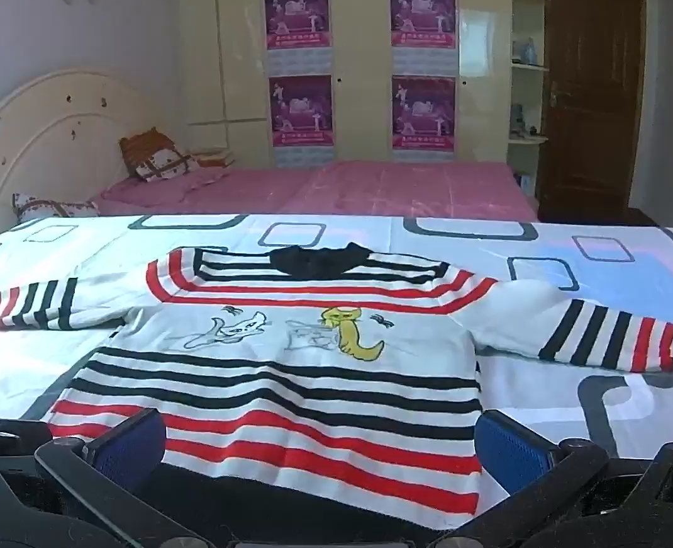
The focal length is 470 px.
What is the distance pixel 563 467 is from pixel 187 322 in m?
0.538

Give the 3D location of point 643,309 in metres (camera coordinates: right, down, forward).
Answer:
(0.437, 0.044, 0.562)

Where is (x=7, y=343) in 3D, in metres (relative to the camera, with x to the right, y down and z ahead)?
(-0.448, 0.089, 0.520)

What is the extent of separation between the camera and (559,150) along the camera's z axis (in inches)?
122.93

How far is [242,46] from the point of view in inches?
103.79

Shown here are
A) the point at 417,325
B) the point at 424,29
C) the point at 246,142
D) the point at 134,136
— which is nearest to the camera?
the point at 417,325

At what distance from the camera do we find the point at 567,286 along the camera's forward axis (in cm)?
63.1

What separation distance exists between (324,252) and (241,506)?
1.544ft

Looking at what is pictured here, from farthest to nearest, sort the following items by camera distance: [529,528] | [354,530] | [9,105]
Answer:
[9,105]
[354,530]
[529,528]

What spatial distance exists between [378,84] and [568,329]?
8.099ft

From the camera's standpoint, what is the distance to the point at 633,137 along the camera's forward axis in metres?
3.006

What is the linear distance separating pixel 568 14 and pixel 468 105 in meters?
1.190

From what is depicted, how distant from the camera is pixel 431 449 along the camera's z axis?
1.215ft

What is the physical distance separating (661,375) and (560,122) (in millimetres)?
3147

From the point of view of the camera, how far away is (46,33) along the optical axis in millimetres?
1510

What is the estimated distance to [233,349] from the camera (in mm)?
515

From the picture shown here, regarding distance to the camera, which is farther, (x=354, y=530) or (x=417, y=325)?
(x=417, y=325)

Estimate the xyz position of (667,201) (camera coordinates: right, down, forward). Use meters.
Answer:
(2.391, -0.558, 2.742)

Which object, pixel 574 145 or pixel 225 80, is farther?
pixel 574 145

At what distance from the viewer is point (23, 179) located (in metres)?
1.452

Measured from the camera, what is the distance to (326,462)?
351 millimetres

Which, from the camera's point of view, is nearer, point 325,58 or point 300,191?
point 300,191

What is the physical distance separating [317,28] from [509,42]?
1.167 metres
